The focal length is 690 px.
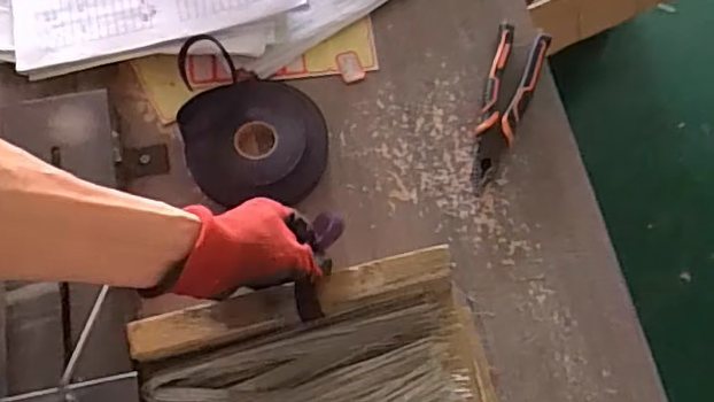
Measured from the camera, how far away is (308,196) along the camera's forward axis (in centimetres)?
67.7

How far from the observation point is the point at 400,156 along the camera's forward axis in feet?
2.276

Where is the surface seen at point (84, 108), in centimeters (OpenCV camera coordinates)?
(-25.8, -8.7, 65.1)

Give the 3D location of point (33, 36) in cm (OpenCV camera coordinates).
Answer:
(-32.9, -16.8, 70.1)

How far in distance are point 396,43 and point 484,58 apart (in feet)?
0.312

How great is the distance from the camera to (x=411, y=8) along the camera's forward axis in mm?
752

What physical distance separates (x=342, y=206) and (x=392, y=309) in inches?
4.93

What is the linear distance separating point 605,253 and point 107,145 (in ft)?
1.579

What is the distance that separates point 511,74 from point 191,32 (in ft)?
1.083

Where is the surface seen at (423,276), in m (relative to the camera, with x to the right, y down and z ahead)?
(0.055, 0.063, 0.576)

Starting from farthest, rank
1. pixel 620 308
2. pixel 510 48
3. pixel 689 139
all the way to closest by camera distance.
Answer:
pixel 689 139 > pixel 510 48 > pixel 620 308

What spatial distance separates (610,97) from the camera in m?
1.494

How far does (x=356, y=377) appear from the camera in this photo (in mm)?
575

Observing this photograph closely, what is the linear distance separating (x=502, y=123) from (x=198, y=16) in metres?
0.329

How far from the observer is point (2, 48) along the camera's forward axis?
2.306 ft

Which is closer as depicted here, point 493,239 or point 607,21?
point 493,239

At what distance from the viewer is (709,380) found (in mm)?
1235

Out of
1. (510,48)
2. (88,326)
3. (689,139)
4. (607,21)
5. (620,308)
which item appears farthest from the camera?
(689,139)

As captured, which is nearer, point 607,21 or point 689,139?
point 607,21

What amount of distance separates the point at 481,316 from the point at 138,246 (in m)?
0.329

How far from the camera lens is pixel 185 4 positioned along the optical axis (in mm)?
717

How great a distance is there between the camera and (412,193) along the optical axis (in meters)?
0.681
